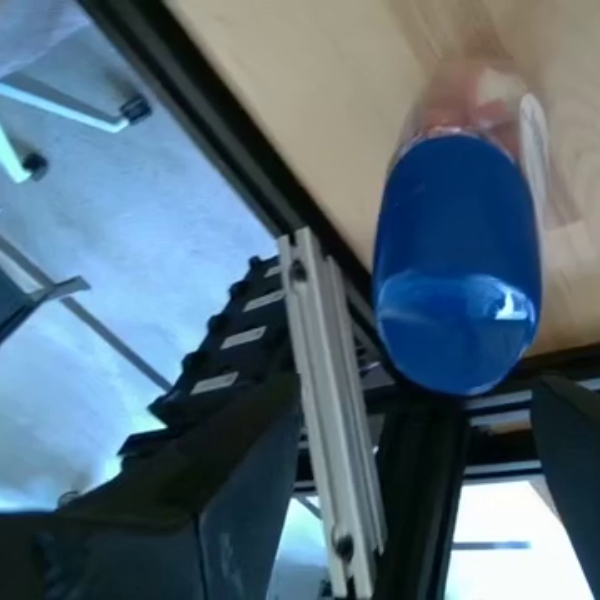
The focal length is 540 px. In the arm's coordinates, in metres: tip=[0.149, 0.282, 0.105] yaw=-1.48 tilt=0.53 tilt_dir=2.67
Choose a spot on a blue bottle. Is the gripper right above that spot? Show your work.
Blue bottle: pixel (457, 250)
Going straight down, the gripper lands at: (440, 340)
Error right in the picture ~ 0.001 m
Error up in the picture ~ 0.019 m
Picture right, in the arm's axes = (cos(yaw), sin(yaw)) = (cos(-1.48), sin(-1.48)) = (0.091, -0.996)
Picture up, in the arm's axes = (-sin(yaw), cos(yaw)) = (0.996, 0.091)
Move = error right * picture right + error up * picture up = 0.001 * (0.091, -0.996) + 0.019 * (0.996, 0.091) = (0.019, 0.001) m
Goal = tip + move = (0.149, 0.282) + (0.019, 0.001) = (0.168, 0.283) m
Distance to move = sqrt(0.019**2 + 0.001**2) = 0.019 m
Lined up (within 0.02 m)? 0.019 < 0.02, so yes
